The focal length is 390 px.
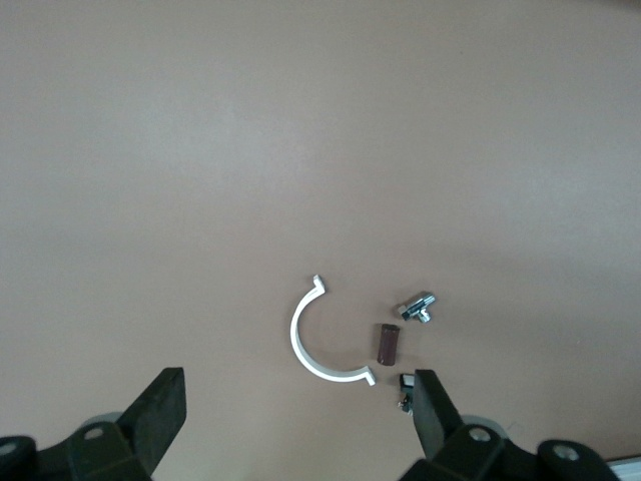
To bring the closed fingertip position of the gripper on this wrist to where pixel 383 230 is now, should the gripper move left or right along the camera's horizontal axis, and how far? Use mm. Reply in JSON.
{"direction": "right", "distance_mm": 104}

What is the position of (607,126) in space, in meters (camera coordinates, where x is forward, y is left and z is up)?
(0.570, -0.420, 0.175)

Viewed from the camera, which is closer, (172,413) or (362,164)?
(172,413)

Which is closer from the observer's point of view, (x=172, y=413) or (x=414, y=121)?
(x=172, y=413)

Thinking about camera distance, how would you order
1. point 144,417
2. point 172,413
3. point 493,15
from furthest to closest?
point 493,15
point 172,413
point 144,417

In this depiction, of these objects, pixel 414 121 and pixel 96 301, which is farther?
pixel 96 301

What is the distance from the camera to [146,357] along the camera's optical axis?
67.5 cm

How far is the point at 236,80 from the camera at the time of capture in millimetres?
599

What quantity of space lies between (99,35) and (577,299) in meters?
0.860

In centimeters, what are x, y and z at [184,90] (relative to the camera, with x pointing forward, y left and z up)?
(60.7, 21.9, 24.2)

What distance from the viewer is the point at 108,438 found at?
0.357 feet

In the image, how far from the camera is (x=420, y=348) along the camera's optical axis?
2.091ft

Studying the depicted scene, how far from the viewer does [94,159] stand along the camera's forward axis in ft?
2.077

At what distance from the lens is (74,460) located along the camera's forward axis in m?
0.098

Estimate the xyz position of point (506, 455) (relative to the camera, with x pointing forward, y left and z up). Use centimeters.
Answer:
(10.0, -4.7, -5.5)

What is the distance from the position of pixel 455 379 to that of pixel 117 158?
0.663 metres

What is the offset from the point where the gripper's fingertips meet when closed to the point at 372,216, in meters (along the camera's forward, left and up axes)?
(0.450, -0.087, 0.106)

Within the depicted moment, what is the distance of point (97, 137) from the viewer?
0.628 meters

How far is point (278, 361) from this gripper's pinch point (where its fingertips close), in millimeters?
517

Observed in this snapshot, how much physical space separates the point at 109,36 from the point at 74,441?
0.683 meters

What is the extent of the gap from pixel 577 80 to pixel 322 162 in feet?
1.292

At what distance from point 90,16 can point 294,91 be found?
0.343 meters

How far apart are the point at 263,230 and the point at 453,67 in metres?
0.381

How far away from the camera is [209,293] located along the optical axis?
2.134ft

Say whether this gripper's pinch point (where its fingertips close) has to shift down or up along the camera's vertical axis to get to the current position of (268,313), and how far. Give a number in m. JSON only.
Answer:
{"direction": "down", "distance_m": 0.052}

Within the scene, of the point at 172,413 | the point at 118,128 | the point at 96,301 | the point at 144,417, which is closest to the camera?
the point at 144,417

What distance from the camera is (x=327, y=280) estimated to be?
633mm
